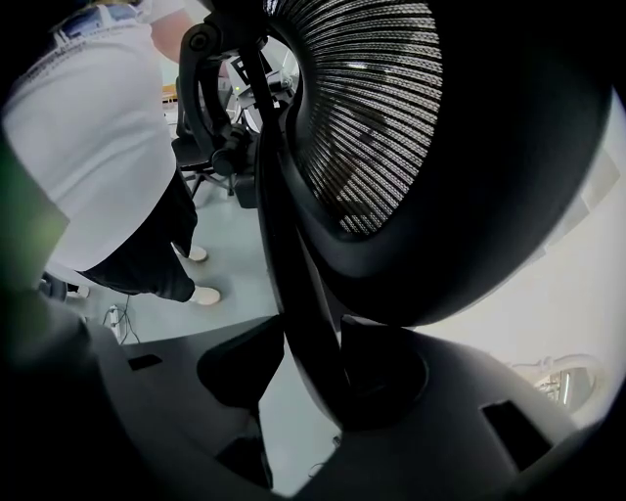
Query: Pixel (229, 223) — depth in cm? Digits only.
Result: 109
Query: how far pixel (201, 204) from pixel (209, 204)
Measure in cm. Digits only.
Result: 7
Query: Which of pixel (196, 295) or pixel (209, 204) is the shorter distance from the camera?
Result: pixel (196, 295)
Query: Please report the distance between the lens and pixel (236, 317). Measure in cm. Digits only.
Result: 79
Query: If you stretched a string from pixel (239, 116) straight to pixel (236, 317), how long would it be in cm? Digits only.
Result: 129
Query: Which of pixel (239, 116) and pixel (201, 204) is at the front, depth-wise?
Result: pixel (239, 116)
